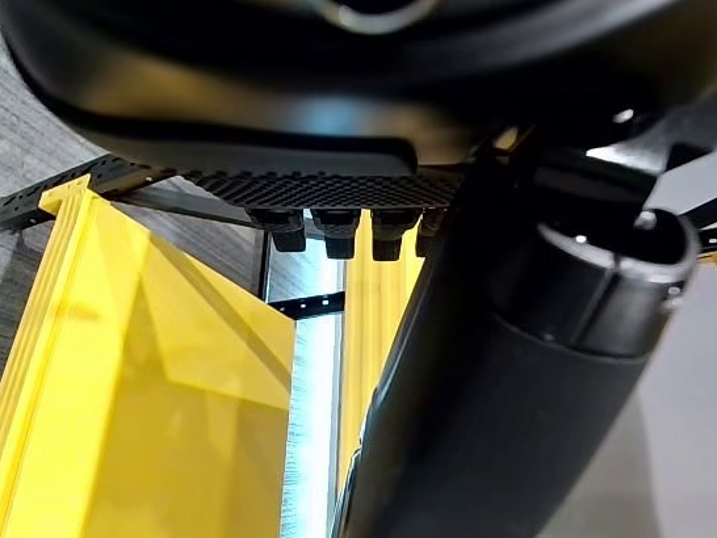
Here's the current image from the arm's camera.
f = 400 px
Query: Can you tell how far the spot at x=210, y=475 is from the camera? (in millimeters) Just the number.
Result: 553
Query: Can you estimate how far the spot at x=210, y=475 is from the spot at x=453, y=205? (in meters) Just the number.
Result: 0.610
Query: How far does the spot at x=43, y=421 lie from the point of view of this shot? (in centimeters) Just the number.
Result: 38.9
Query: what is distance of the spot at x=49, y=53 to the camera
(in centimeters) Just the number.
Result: 4.9
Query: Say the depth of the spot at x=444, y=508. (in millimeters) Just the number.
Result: 78
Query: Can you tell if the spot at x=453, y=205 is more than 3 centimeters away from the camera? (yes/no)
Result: Yes.
